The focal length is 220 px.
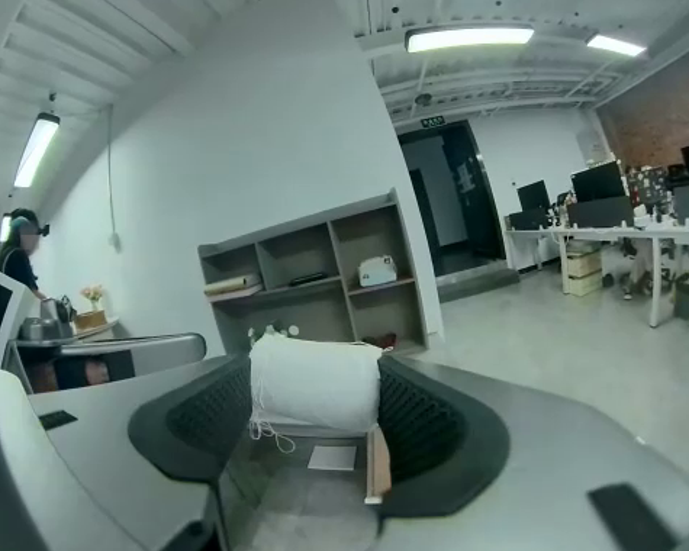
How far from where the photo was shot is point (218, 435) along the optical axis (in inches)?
2.50

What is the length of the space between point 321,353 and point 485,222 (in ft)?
12.82

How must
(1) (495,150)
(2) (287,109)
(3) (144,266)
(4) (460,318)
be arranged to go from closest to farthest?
1. (2) (287,109)
2. (3) (144,266)
3. (4) (460,318)
4. (1) (495,150)

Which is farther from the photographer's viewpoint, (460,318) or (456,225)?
(456,225)

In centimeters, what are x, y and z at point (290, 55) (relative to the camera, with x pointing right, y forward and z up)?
(-23.5, 73.4, 105.9)

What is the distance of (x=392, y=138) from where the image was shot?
77.3 centimetres

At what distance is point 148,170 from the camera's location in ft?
3.07

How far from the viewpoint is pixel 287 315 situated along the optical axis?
0.97 meters

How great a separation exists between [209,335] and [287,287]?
2.031ft

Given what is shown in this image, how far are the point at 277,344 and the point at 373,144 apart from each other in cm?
89.5

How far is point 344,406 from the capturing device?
0.300ft

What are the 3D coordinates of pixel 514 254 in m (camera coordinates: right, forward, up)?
(2.566, 2.906, 0.258)

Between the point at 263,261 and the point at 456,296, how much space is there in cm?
295.3

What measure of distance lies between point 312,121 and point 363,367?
99.3cm

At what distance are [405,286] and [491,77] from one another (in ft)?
9.67

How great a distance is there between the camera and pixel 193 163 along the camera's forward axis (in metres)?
0.89

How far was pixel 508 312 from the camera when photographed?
7.055 feet

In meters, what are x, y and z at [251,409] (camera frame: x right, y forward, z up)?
(-0.044, 0.094, -0.067)

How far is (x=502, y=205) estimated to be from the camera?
284.5 cm

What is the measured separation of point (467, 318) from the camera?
7.747ft

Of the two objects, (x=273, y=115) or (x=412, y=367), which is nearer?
(x=412, y=367)

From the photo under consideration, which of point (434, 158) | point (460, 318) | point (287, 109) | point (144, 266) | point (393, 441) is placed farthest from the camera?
point (434, 158)
